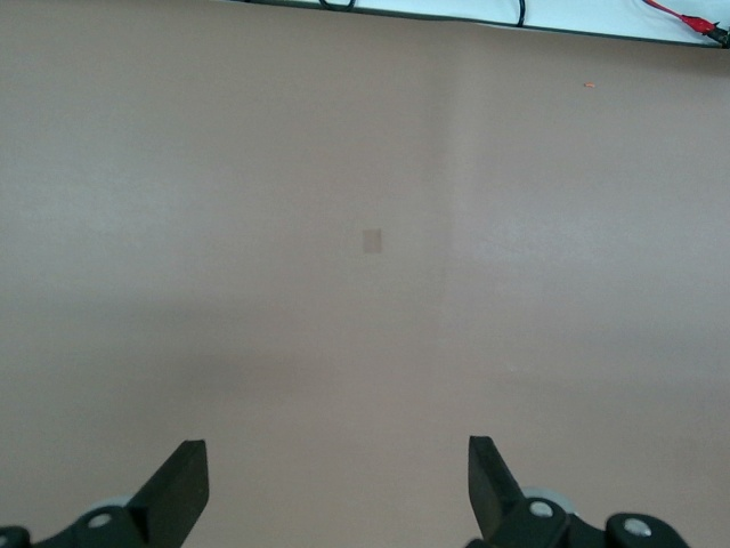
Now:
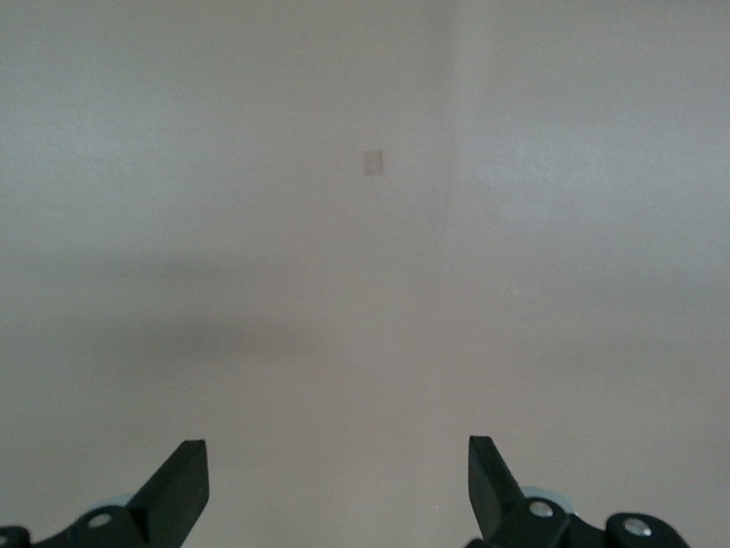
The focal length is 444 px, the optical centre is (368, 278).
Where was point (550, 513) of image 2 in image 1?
on the gripper
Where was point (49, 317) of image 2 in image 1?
[46, 386]
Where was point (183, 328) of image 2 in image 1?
[179, 399]
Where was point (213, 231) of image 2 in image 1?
[215, 303]
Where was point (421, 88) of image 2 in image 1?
[418, 172]
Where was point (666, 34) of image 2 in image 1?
[645, 129]
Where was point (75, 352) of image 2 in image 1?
[69, 421]
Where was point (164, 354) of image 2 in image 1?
[159, 425]
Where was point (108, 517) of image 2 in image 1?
on the gripper
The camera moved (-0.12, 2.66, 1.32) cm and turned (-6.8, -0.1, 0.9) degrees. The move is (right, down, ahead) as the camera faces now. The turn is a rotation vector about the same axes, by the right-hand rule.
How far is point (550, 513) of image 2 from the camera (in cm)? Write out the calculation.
In image 1: it moves with the camera, so can't triangulate
Estimated depth ≈ 10.5 cm
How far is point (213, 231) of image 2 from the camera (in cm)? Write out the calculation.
In image 1: (215, 303)
Lens distortion: small
Corrected for the turn = (215, 303) rotated by (6.8, 0.1, -0.9) degrees = (216, 253)
Parallax in y = 253 − 231 = 22 px
Pixels from centre = 253 − 278 = -25 px
Depth = (focal length × move down − pixels from centre × move ahead) ÷ parallax = (444 × 2.66 − (-25) × 1.32) ÷ 22 = (1181.04 − (-33)) ÷ 22 = 1214.04 ÷ 22 = 55.2 cm
